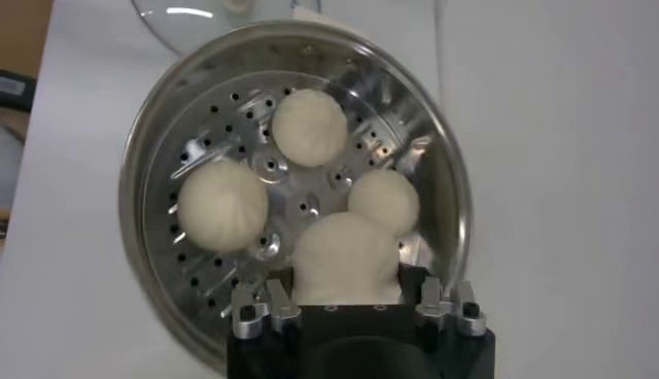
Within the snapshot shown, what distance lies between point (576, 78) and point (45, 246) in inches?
37.06

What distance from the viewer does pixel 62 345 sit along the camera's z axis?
0.361 meters

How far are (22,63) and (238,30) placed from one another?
1.083 m

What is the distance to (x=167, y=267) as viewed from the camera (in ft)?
0.902

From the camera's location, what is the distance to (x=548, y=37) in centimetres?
69.5

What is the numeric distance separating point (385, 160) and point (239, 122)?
16.1 cm

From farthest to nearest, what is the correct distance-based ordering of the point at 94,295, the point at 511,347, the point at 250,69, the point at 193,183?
1. the point at 511,347
2. the point at 94,295
3. the point at 250,69
4. the point at 193,183

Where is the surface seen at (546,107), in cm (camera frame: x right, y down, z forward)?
(41.5, -17.1, 65.2)

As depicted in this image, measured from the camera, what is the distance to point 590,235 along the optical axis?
64.0 cm

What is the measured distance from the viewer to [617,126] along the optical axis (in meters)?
0.731

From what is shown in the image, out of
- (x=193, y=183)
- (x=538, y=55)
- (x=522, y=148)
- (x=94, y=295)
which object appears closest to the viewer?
(x=193, y=183)

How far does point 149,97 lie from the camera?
228mm

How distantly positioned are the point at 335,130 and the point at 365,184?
63 mm

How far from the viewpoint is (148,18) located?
459 millimetres

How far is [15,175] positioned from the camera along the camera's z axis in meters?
0.757

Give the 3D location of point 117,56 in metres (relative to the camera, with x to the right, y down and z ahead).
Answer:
(-0.279, -0.181, 0.437)

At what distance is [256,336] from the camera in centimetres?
14.5

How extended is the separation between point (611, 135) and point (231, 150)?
799 mm

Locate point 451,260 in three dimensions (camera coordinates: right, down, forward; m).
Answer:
(0.114, 0.061, 0.322)

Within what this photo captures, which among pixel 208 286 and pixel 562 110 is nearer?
pixel 208 286

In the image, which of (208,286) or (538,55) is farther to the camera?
(538,55)
